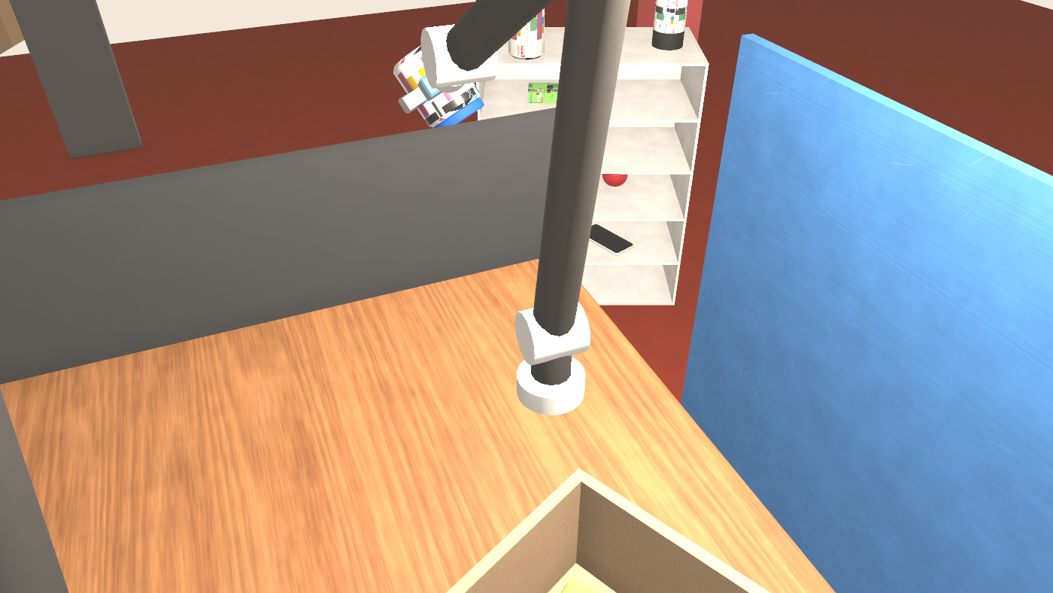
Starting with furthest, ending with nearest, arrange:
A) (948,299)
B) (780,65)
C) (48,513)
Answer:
(780,65)
(948,299)
(48,513)

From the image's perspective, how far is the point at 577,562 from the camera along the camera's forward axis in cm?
72.0

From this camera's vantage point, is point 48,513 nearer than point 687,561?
No

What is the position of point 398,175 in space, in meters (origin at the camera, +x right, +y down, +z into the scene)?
(-0.165, -0.156, 0.980)

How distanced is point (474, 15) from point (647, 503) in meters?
0.509

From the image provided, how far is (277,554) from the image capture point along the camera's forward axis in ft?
2.406

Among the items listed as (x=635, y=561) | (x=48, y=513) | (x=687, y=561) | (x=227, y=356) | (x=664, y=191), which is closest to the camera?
(x=687, y=561)

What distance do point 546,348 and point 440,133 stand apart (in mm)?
329

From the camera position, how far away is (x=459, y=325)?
101.8cm

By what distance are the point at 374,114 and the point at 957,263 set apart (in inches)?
110.08

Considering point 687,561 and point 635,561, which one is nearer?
point 687,561

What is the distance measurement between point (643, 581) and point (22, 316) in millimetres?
763

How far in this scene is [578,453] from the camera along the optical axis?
836 mm

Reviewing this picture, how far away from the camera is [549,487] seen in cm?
79.9

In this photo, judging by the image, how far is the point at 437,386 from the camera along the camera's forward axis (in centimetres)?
92.3

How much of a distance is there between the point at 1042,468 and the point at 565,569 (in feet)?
1.716

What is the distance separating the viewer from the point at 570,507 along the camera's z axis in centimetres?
65.8

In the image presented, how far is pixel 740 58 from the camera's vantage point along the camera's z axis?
3.630ft

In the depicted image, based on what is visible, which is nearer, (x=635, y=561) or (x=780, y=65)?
(x=635, y=561)

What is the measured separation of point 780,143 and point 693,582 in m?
0.677

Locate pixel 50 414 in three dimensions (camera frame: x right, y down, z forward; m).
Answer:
(-0.554, 0.137, 0.886)

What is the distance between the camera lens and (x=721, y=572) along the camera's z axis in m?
0.581

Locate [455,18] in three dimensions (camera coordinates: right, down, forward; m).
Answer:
(-0.412, -1.613, 4.410)
